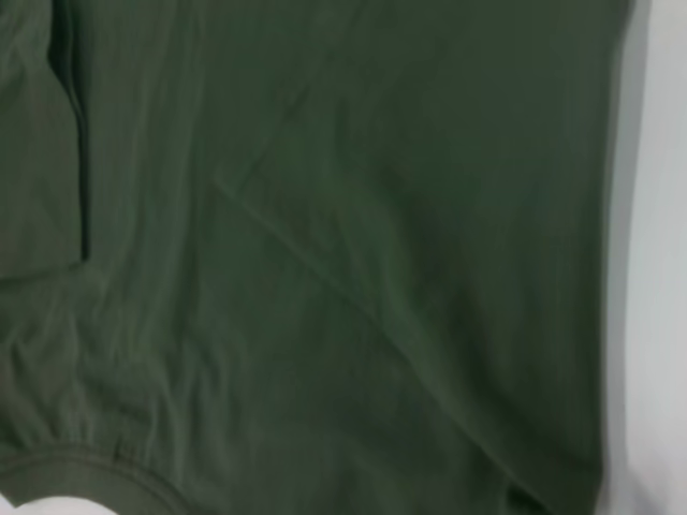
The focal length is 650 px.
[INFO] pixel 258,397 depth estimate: 11 inches
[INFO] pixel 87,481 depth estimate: 13 inches
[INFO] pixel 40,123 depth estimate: 16 inches
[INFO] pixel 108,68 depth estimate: 15 inches
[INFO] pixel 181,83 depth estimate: 14 inches
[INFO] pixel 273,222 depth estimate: 12 inches
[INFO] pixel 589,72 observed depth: 9 inches
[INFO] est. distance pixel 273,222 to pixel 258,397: 3 inches
